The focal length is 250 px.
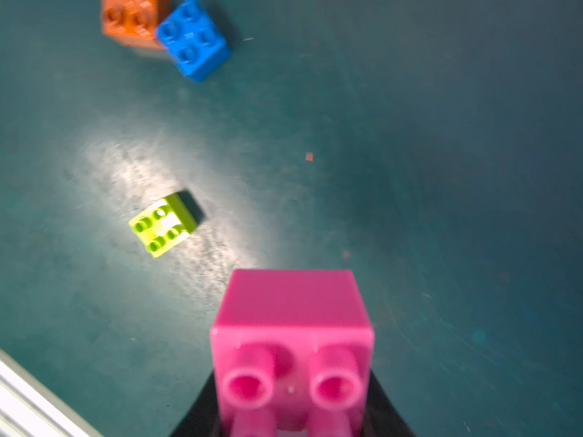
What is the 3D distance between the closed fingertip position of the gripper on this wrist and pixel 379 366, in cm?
17.0

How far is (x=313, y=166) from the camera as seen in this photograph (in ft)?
0.615

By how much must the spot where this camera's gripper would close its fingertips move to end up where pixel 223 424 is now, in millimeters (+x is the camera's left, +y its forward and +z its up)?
(20, -29, -3)

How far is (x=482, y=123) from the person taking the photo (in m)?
0.185

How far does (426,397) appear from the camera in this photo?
0.771ft

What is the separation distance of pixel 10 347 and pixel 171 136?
23.2cm

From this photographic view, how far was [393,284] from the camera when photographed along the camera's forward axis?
210 millimetres

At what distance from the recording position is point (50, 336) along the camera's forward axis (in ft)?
0.692

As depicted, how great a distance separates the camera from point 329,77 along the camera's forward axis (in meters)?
0.175

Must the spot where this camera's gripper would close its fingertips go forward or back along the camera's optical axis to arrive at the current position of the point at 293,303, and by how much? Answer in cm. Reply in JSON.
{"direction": "back", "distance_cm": 2.7}

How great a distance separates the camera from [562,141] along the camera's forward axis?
0.190 m

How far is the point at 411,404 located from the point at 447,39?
0.940 ft

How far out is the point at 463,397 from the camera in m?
0.236

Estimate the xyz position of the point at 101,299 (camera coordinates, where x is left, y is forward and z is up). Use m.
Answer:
(0.162, 0.205, -0.064)

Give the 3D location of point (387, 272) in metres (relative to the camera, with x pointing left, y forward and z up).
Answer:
(-0.079, 0.208, -0.042)

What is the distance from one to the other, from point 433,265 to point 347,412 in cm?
17.4

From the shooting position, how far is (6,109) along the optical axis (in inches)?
6.73

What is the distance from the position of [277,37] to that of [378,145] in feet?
0.334

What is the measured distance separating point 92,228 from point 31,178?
55 millimetres

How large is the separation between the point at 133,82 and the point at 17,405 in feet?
0.967

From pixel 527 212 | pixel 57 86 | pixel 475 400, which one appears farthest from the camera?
pixel 475 400

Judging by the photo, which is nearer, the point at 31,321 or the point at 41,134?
the point at 41,134

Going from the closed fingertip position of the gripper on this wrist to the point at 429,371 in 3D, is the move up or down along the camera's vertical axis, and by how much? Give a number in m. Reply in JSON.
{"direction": "down", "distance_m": 0.081}

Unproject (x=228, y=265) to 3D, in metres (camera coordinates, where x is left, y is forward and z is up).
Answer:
(0.052, 0.202, -0.036)

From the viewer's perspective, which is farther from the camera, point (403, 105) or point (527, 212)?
point (527, 212)

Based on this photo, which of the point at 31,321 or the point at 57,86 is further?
the point at 31,321

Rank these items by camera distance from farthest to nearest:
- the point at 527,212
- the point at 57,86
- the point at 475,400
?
the point at 475,400
the point at 527,212
the point at 57,86
